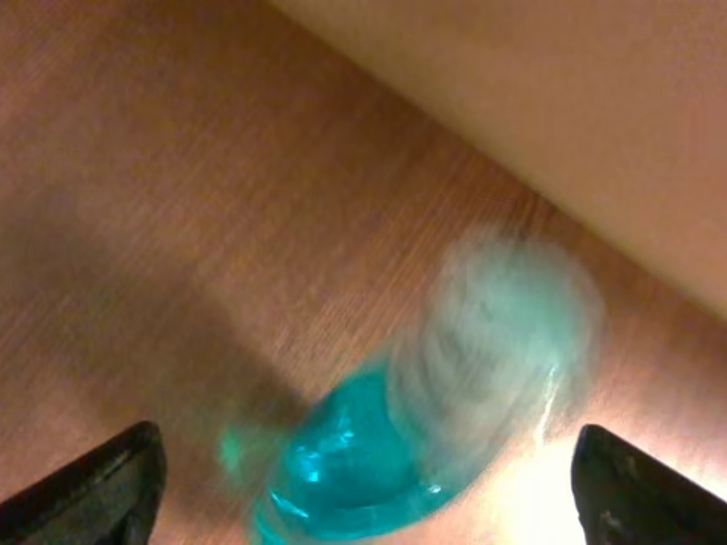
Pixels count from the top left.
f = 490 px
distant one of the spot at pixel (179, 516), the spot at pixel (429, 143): the spot at pixel (429, 143)
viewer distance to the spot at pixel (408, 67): 26.9 centimeters
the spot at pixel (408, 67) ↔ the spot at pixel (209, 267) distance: 15.3 centimeters
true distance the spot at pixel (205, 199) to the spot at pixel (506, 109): 16.5 centimeters
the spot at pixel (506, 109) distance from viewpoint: 24.4 centimeters
